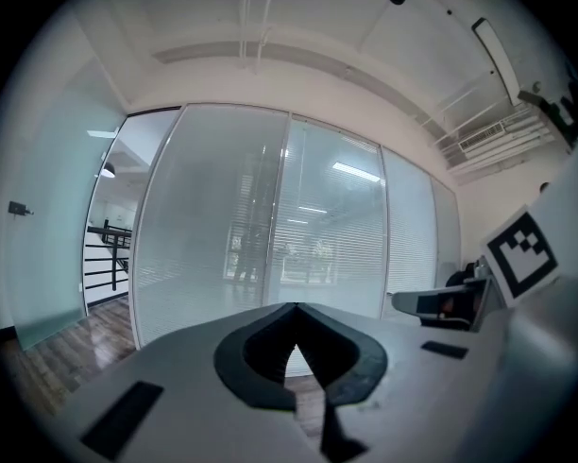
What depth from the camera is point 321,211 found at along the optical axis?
121.7cm

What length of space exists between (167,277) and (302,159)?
1.55 meters

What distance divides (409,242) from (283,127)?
1925 millimetres

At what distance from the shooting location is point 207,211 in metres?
1.04

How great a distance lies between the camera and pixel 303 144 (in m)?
1.27

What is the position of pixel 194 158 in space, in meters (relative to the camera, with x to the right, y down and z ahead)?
(-0.849, -0.652, 1.061)

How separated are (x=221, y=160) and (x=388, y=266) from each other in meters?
1.93

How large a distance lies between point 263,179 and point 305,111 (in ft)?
3.38

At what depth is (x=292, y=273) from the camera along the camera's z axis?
3.629 feet

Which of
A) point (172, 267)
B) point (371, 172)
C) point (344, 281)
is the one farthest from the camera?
point (371, 172)

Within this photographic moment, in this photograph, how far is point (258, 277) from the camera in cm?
105.6

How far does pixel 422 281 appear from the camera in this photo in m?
1.40

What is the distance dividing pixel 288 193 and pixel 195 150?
956mm

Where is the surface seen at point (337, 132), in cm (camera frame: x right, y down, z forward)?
(54.7, -112.9, 138.2)

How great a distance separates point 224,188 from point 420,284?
2.50 m

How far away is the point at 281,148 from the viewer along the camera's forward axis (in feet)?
4.01

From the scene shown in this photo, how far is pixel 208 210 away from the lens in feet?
3.42

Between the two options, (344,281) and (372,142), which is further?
(372,142)

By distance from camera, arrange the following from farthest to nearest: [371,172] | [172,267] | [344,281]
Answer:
[371,172] → [344,281] → [172,267]

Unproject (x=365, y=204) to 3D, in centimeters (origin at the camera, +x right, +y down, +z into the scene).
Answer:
(78.0, -27.5, 132.4)

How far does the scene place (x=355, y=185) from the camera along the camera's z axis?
1327 millimetres

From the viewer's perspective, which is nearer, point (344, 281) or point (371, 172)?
point (344, 281)

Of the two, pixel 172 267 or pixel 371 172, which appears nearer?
pixel 172 267
